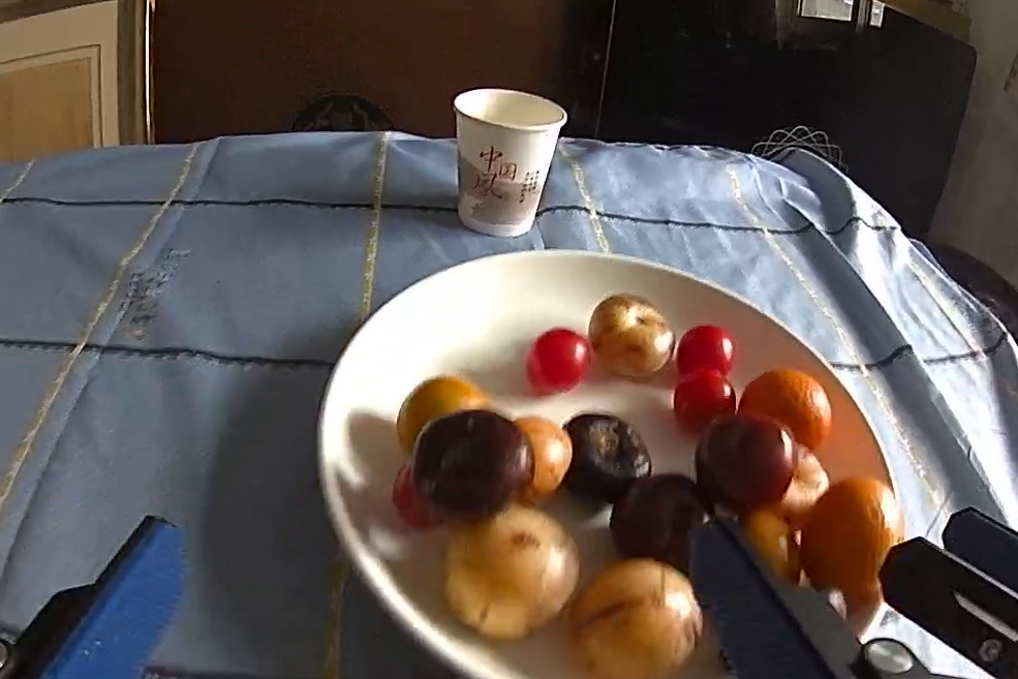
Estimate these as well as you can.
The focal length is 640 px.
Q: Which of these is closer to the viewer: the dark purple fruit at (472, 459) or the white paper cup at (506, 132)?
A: The closer one is the dark purple fruit.
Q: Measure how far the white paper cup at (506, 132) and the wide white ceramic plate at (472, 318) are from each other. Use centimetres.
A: It's about 12.7 centimetres.
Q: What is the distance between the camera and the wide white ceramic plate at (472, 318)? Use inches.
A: 12.6 inches.
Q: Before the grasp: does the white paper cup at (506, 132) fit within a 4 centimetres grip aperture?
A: No.
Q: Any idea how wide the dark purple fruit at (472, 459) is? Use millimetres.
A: Probably around 39 millimetres.
